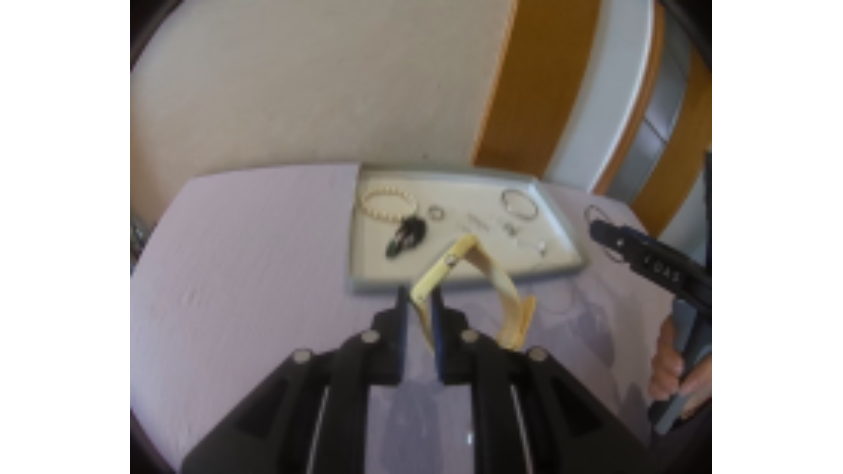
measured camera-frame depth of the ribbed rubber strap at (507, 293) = 11.5 centimetres
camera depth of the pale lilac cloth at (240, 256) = 19.3 centimetres
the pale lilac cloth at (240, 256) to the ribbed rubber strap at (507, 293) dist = 26.7 centimetres
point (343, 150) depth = 33.8 centimetres
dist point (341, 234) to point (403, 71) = 24.2 centimetres
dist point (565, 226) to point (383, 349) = 32.0 centimetres
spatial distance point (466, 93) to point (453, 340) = 34.0 centimetres
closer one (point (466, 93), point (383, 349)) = Point (383, 349)
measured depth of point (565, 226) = 28.3 centimetres
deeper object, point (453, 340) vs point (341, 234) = Point (341, 234)
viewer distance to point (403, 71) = 25.4 centimetres
